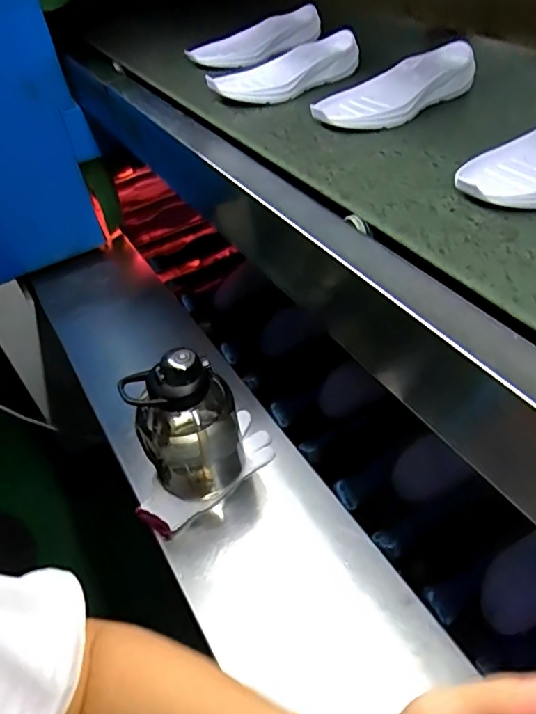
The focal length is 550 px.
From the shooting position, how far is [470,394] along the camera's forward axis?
80.0cm

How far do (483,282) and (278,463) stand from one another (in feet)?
1.478

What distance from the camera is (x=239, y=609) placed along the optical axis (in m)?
0.693

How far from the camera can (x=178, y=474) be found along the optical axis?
0.743 meters

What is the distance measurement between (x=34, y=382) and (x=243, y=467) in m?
0.644

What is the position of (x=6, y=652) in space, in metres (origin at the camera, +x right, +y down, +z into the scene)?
(-0.111, 0.126, 0.235)

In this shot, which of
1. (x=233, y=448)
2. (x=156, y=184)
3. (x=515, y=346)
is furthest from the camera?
(x=156, y=184)

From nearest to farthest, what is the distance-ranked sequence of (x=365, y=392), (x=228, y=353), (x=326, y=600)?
(x=326, y=600) < (x=365, y=392) < (x=228, y=353)

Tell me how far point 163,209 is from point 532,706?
49.00 inches

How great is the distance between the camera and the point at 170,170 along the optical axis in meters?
1.017

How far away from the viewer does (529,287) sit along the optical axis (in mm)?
407

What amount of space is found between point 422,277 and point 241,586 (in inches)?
18.76

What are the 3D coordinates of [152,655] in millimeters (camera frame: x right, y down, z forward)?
(-63, 164, 303)

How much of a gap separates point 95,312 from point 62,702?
2.763ft

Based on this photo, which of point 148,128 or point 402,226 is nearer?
point 402,226

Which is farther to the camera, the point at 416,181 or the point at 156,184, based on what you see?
the point at 156,184

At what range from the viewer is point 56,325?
1.014 m

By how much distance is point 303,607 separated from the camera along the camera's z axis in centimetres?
67.6

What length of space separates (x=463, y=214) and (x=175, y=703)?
42.8cm

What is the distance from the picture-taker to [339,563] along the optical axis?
2.265 ft

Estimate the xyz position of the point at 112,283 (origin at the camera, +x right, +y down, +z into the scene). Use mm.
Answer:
(-306, -145, 1086)

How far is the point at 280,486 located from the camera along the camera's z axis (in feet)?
2.523

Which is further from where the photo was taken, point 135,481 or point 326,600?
point 135,481
